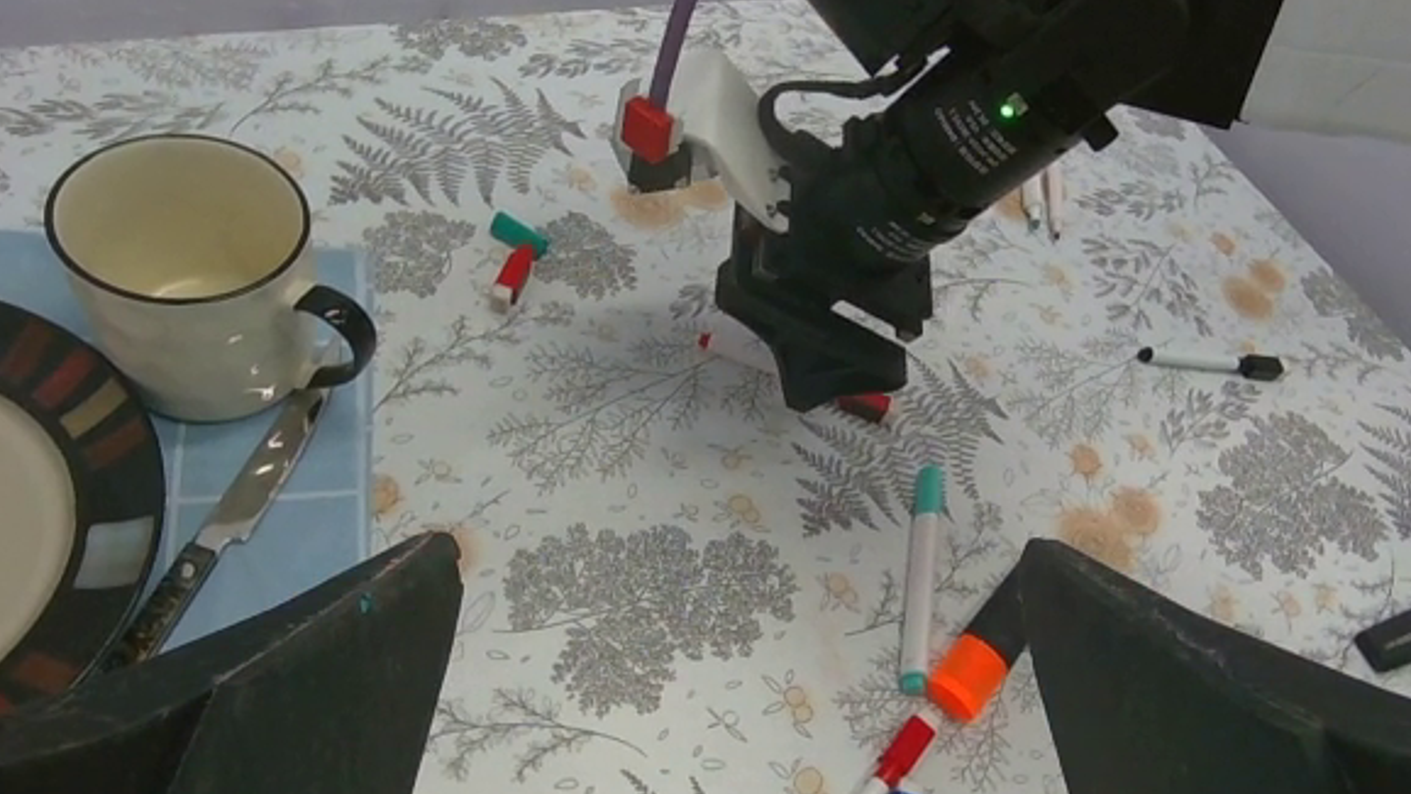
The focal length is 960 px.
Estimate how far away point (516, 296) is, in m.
0.49
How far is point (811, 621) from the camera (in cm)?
43.9
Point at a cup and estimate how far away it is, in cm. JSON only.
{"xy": [176, 233], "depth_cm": 39.1}
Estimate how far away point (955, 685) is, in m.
0.42
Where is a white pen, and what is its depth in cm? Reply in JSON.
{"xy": [931, 484], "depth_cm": 49.1}
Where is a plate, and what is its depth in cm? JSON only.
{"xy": [74, 460], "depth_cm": 36.8}
